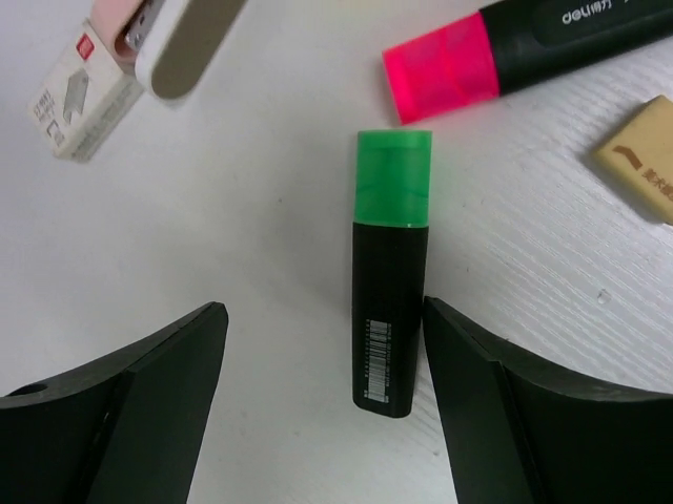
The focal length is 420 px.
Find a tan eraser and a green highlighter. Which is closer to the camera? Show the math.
Tan eraser: at (639, 158), depth ≈ 11.7 cm
Green highlighter: at (390, 272), depth ≈ 14.2 cm
Comparison: 11.7 < 14.2
Answer: tan eraser
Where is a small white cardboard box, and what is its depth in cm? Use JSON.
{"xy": [78, 101], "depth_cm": 17.7}
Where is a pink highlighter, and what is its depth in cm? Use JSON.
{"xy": [505, 54], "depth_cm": 12.1}
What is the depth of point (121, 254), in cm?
20.4
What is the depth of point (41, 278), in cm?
22.6
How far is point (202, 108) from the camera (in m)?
0.17
